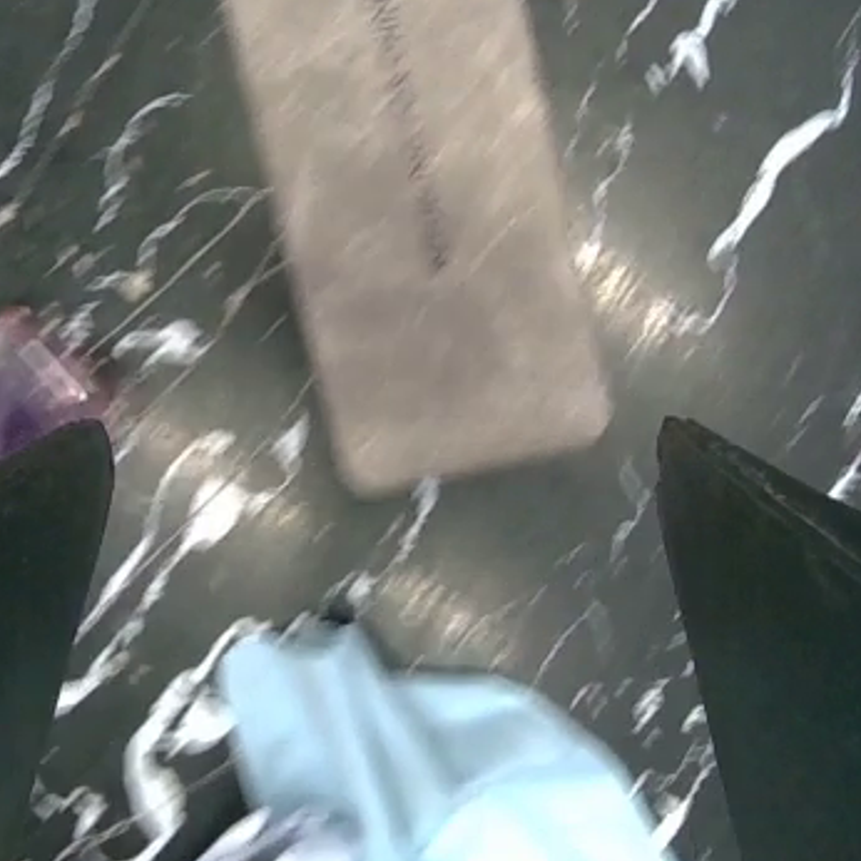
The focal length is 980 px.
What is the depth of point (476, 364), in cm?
22.8
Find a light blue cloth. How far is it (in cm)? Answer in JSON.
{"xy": [474, 792], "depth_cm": 26.9}
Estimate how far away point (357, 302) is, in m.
0.227
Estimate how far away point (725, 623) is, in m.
0.119
